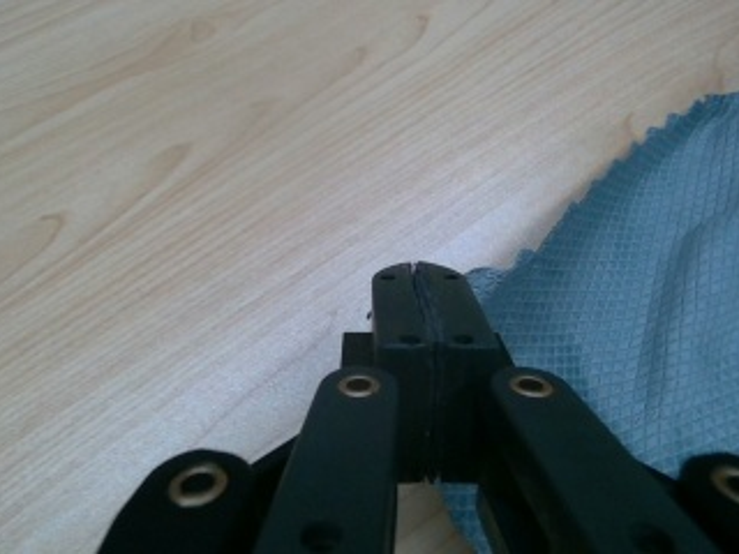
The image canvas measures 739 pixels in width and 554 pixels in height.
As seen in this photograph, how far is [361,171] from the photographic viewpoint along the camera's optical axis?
178 mm

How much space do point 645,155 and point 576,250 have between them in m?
0.053

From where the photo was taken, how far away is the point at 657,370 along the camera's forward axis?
0.115 meters

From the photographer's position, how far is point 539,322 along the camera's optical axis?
125 mm

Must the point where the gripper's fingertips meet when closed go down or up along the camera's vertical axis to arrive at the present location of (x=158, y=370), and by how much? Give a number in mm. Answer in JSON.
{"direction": "down", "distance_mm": 20}

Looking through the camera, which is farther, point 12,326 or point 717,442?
point 12,326

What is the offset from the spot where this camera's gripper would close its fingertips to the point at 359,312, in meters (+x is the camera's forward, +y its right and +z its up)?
(0.037, -0.012, -0.003)

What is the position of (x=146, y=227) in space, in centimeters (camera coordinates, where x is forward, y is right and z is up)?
(17.0, -7.6, 1.7)

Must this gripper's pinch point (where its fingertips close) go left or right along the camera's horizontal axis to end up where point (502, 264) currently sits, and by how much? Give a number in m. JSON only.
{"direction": "right", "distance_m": 0.033}

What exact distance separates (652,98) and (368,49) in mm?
113

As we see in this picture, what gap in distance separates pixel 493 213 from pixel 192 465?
0.130 meters

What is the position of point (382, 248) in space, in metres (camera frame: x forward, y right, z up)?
(0.162, 0.004, 0.009)

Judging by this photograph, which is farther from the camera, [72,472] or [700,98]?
[700,98]

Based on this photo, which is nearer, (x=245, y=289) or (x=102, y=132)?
(x=245, y=289)

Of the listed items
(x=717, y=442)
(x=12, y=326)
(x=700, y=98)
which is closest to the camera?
(x=717, y=442)

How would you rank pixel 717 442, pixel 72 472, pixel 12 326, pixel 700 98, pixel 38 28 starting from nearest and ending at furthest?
pixel 717 442 → pixel 72 472 → pixel 12 326 → pixel 700 98 → pixel 38 28

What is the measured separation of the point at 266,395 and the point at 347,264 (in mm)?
47

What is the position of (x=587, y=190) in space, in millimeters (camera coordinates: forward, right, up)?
(169, 74, 29)

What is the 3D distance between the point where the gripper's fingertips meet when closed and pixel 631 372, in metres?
0.056

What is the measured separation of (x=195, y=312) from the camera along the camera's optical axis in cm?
15.3

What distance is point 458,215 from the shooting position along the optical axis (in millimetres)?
167

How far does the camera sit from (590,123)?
18.5 centimetres

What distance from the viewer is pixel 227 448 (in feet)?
0.436

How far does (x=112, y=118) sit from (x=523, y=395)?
19.3 cm

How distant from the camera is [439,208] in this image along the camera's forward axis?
0.553 feet

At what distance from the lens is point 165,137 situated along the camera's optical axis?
19.0 centimetres

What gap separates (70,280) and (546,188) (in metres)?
0.160
